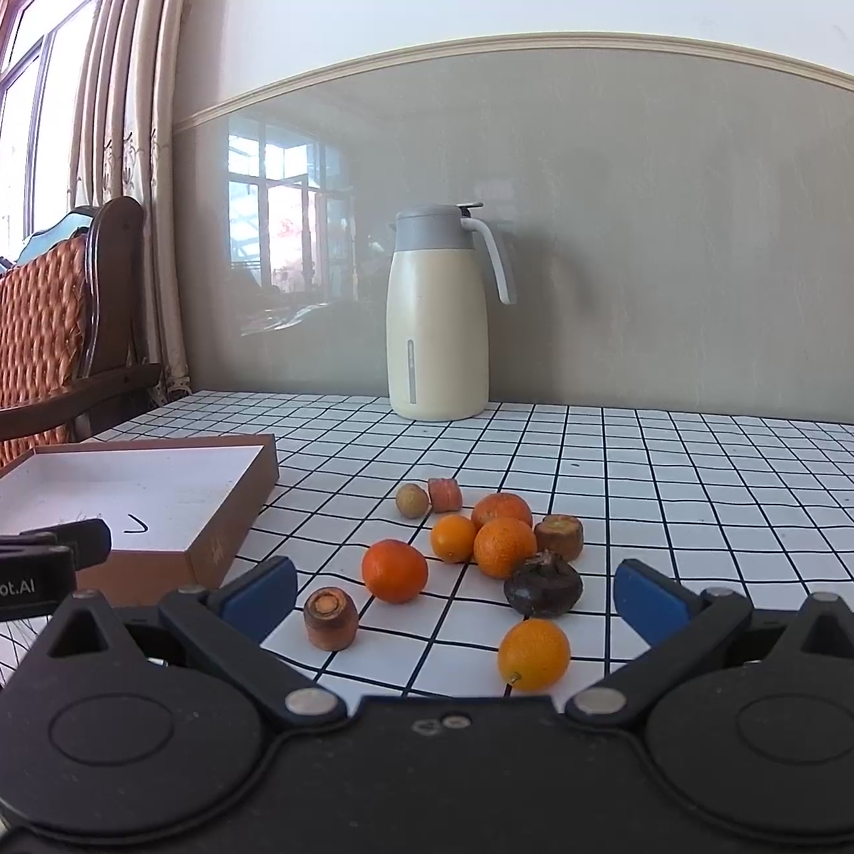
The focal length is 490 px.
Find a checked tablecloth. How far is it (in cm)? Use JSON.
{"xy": [699, 473], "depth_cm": 45.3}
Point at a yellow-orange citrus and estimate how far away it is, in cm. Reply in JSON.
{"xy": [533, 654], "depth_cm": 20.9}
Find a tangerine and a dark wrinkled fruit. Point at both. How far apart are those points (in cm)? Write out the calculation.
Tangerine: at (395, 570), depth ≈ 28.0 cm
Dark wrinkled fruit: at (542, 585), depth ≈ 26.7 cm
Difference in the image plane ≈ 8.4 cm
Depth difference = 28.0 − 26.7 = 1.3 cm
Total distance = √(difference in the image plane² + depth difference²) = √(8.4² + 1.3²) = 8.5 cm
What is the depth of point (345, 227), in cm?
72.0
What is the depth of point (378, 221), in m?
0.70
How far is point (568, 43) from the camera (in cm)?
53.3
